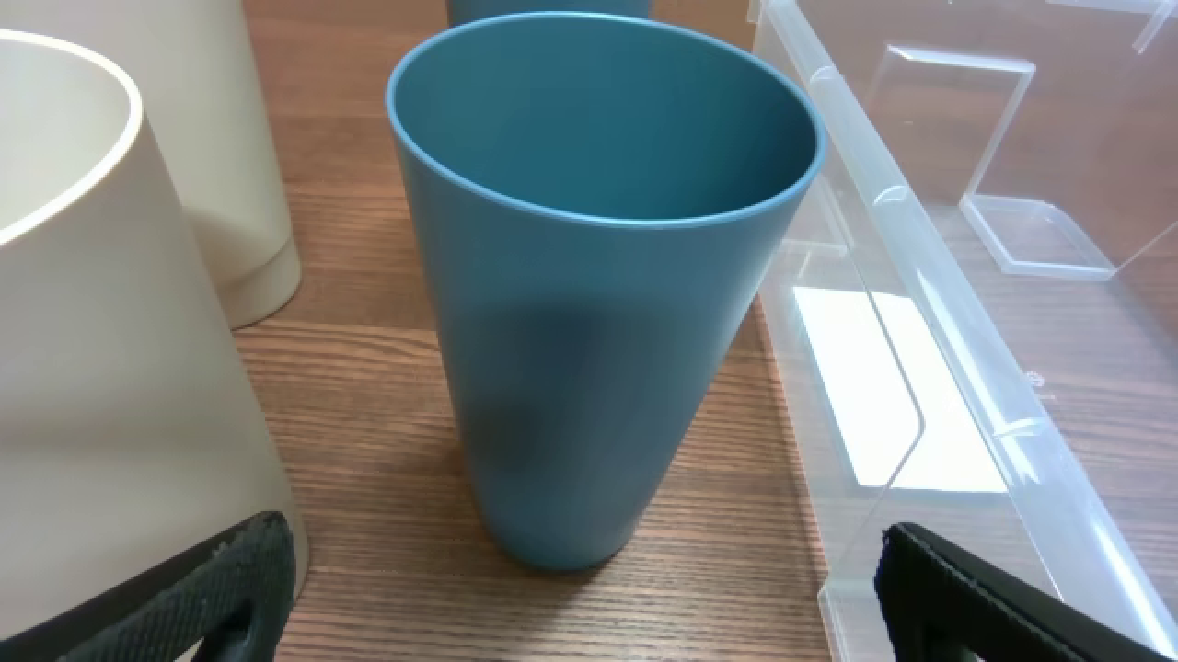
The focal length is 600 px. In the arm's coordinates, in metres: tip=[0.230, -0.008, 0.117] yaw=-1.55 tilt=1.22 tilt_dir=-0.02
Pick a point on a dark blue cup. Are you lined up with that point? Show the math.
Dark blue cup: pixel (589, 276)
Where the gripper would land if it went straight down: below the image
Offset right in the image ≈ -0.002 m
Offset up in the image ≈ 0.038 m
Image right, in the arm's axes = (cos(yaw), sin(yaw)) = (cos(-1.55), sin(-1.55)) = (0.021, -1.000)
Image up, in the arm's axes = (-sin(yaw), cos(yaw)) = (1.000, 0.021)
Move = offset right · image right + offset up · image up = -0.002 · (0.021, -1.000) + 0.038 · (1.000, 0.021) = (0.038, 0.003) m
New position = tip + move = (0.230, -0.008) + (0.038, 0.003) = (0.268, -0.005) m
Distance to move = √(0.038² + 0.003²) = 0.038 m
Lined up (within 0.02 m)? 0.038 ≥ 0.02, so no
